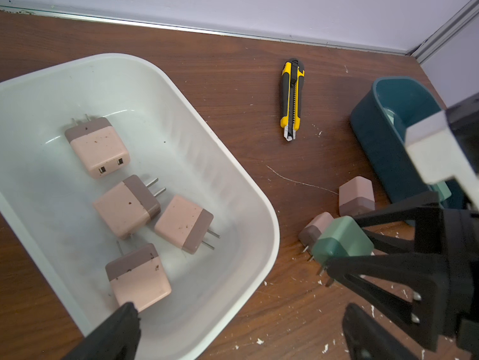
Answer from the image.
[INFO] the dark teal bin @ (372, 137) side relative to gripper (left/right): Right.
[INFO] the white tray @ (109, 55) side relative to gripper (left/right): Left.
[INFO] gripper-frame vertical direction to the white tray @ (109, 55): Up.
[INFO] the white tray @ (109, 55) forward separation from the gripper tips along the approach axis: 18 cm.
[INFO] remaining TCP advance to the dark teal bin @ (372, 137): 28 cm.
